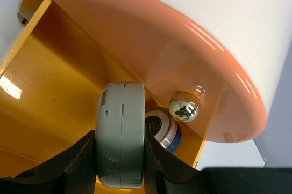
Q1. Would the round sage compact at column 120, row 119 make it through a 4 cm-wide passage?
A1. yep

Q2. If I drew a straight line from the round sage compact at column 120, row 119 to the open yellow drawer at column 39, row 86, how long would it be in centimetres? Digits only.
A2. 10.8

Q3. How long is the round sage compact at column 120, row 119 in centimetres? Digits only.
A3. 6.7

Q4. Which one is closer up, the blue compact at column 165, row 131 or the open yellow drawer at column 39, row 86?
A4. open yellow drawer

